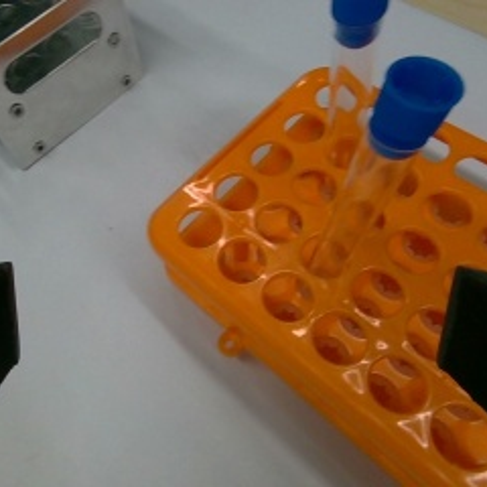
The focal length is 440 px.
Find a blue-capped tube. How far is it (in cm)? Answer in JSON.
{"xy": [423, 86], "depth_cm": 9.5}
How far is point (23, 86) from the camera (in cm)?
23.9
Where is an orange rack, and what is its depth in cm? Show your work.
Pixel: (485, 214)
Opposite edges: (321, 412), (462, 131)
Apparent span = √((462 - 321)² + (412 - 131)²) = 314 px
Physical span ≈ 12.8 cm
Depth = focal length · physical span / apparent span = 440 · 12.8 / 314 = 17.9 cm
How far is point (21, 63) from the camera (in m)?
0.233
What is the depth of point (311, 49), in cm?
28.2
